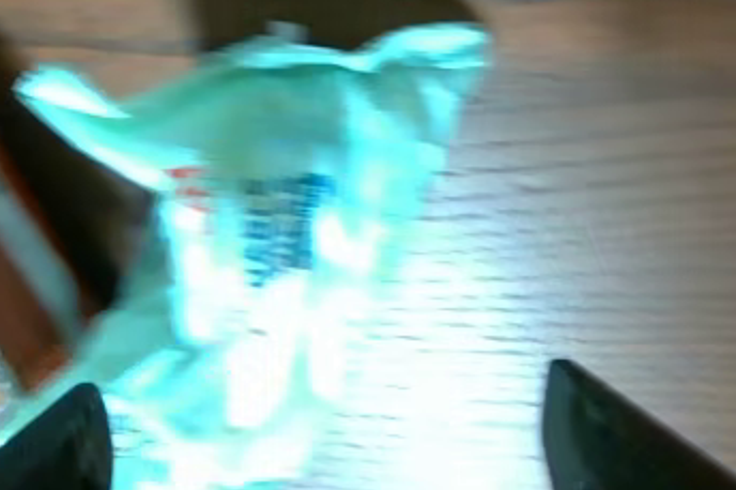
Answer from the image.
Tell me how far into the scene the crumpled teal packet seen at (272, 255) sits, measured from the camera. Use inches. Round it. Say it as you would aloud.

Five inches

